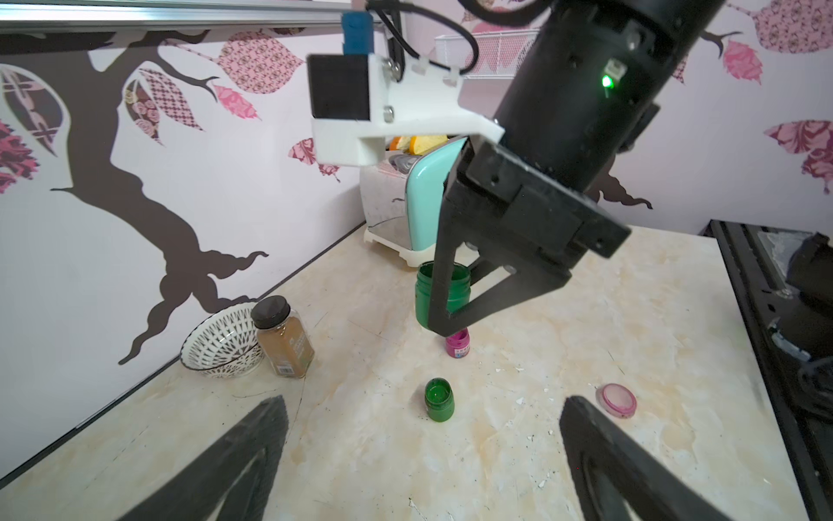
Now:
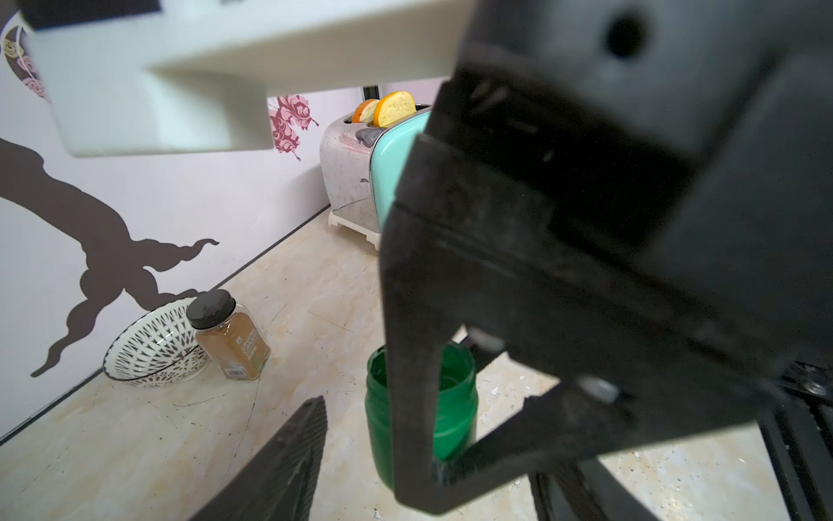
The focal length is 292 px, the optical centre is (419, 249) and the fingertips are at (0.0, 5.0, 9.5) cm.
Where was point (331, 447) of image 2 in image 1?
[368, 443]
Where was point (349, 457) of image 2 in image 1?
[386, 451]
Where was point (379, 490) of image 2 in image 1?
[413, 483]
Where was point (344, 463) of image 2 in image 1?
[381, 457]
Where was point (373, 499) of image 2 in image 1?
[408, 488]
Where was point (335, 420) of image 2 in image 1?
[372, 418]
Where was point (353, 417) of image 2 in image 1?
[389, 417]
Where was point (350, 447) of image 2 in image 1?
[387, 442]
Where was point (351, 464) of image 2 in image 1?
[388, 458]
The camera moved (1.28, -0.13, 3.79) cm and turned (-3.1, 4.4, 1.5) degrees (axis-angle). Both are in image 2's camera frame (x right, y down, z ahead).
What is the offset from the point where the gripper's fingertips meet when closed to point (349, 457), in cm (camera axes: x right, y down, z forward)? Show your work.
Match in image 1: (386, 451)
Lens distortion: small
Corrected for the turn = (386, 451) rotated by (3.1, -4.4, -1.5) degrees = (370, 432)
Disparity in y = 432 − 457 = -25 px
Pixels from centre = 432 − 249 = 183 px
Depth = (focal length × move down − pixels from centre × move ahead) / disparity = (292 × (-0.13) − 183 × 3.79) / (-25) = (-37.96 − 693.57) / (-25) = -731.53 / (-25) = 29.3 cm
Right of the camera ≈ -7.1 cm
Down from the camera ≈ 19.6 cm
From the fingertips = (right, down, depth) − fingertips = (-7.1, 19.6, 29.3) − (0.0, 5.0, 9.5) = (-7.1, 14.6, 19.8) cm
Between the fingers? no
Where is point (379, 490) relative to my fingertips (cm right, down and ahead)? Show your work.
Match in image 1: (413, 483)
Lens distortion: small
Corrected for the turn = (413, 483) rotated by (3.1, -4.4, -1.5) degrees = (397, 459)
Disparity in y = 459 − 490 = -31 px
Pixels from centre = 459 − 249 = 210 px
Depth = (focal length × move down − pixels from centre × move ahead) / disparity = (292 × (-0.13) − 210 × 3.79) / (-31) = (-37.96 − 795.9) / (-31) = -833.86 / (-31) = 26.9 cm
Right of the camera ≈ -3.8 cm
Down from the camera ≈ 20.9 cm
From the fingertips = (right, down, depth) − fingertips = (-3.8, 20.9, 26.9) − (0.0, 5.0, 9.5) = (-3.8, 15.9, 17.4) cm
Between the fingers? no
